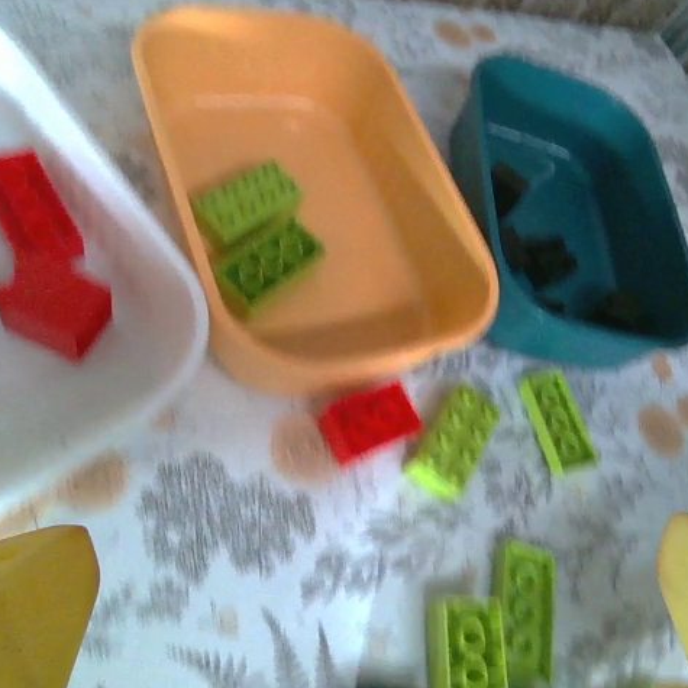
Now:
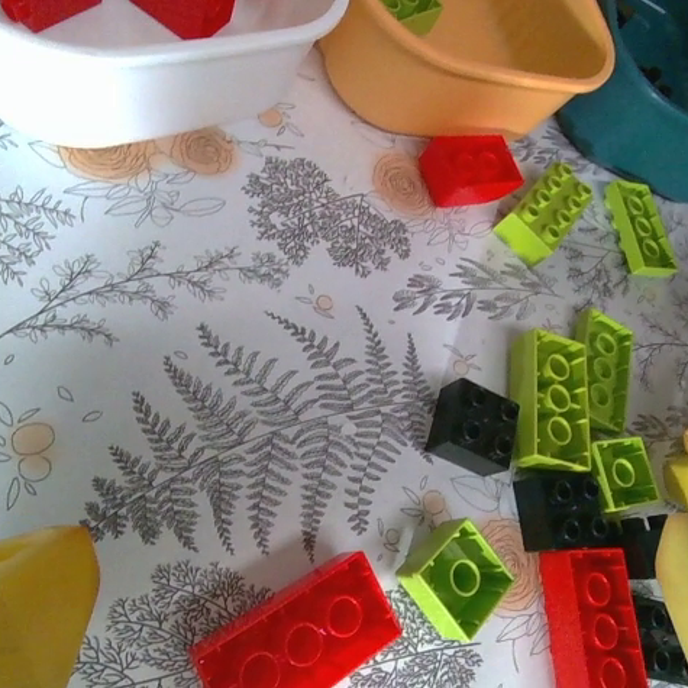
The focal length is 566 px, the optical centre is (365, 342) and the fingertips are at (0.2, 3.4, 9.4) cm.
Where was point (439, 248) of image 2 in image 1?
[346, 510]
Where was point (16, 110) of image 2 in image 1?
out of view
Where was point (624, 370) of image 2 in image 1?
[548, 604]
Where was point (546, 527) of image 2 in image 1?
out of view
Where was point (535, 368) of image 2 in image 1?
[446, 645]
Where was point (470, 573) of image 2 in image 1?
out of view
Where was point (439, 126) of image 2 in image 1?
[334, 388]
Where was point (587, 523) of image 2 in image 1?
out of view
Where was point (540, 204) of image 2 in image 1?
[444, 444]
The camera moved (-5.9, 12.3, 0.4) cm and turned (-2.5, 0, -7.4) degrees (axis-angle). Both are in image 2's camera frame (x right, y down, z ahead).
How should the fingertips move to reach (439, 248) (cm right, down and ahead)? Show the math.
Same point in image 1: (346, 510)
Lens distortion: small
Corrected for the turn = (346, 510) rotated by (2.5, 0, 7.4) degrees = (327, 480)
Shift in y = 480 - 248 = 232 px
Pixels from centre = 480 - 342 = 138 px
Depth = (focal length · move down - pixels from centre · move ahead) / shift = (566 · 12.3 - 138 · 0.4) / 232 = (6961.8 - 55.2) / 232 = 6906.6 / 232 = 29.8 cm
Right of the camera = (x - centre x) · depth / focal length = (439 - 365) · 29.8 / 566 = 3.9 cm
Down from the camera = (y - centre y) · depth / focal length = (248 - 342) · 29.8 / 566 = -4.9 cm
Offset = (right, down, depth) - fingertips = (3.9, -4.9, 29.8) - (0.2, 3.4, 9.4) = (3.7, -8.3, 20.4) cm
If I closed now, would that point be between the fingertips? no
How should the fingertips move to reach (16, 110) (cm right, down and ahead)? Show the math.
Same point in image 1: out of view, so can't triangulate
Depth by eye ≈ 20.6 cm
Right of the camera ≈ -12.9 cm
Down from the camera ≈ -8.6 cm
Offset = (right, down, depth) - fingertips = (-12.9, -8.6, 20.6) - (0.2, 3.4, 9.4) = (-13.1, -12.0, 11.2) cm
If I closed now, would that point be between the fingertips? no
